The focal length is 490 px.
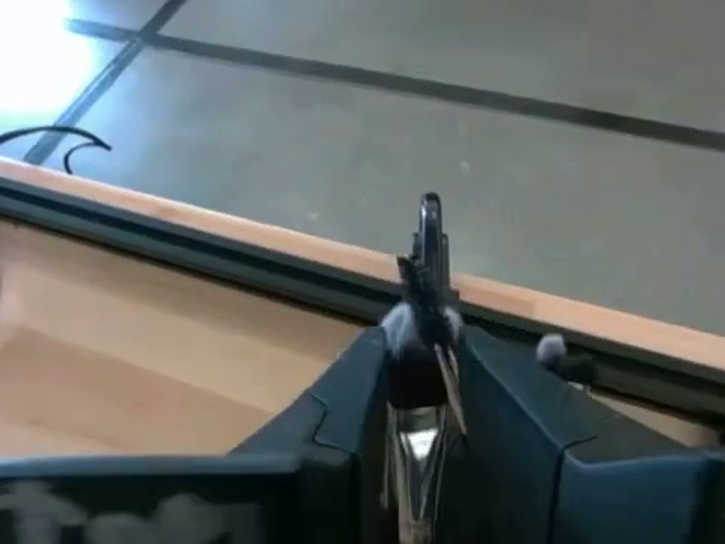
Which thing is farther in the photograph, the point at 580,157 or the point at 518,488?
the point at 580,157

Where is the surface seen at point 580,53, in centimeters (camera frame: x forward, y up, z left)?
(159.0, 72.7, -72.7)

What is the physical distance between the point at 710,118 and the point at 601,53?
1.318ft

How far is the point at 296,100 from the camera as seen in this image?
157.4 cm

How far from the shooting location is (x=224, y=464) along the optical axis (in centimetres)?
3.5

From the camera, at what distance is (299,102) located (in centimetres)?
156.9

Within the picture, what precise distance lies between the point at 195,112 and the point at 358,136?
543 mm

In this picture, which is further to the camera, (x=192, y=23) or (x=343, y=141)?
(x=192, y=23)

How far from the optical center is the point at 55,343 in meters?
0.257

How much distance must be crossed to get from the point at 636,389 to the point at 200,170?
1.438 meters

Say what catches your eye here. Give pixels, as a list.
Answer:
- brush (428, 287)

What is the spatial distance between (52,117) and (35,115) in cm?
5.8

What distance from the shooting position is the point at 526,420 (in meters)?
0.069

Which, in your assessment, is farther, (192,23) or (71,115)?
(192,23)

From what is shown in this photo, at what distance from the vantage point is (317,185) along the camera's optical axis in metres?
1.403

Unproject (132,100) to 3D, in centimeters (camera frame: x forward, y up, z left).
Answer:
(163.7, 56.4, 75.6)

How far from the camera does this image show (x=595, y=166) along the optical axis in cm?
135.7

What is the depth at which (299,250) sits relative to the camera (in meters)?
0.256
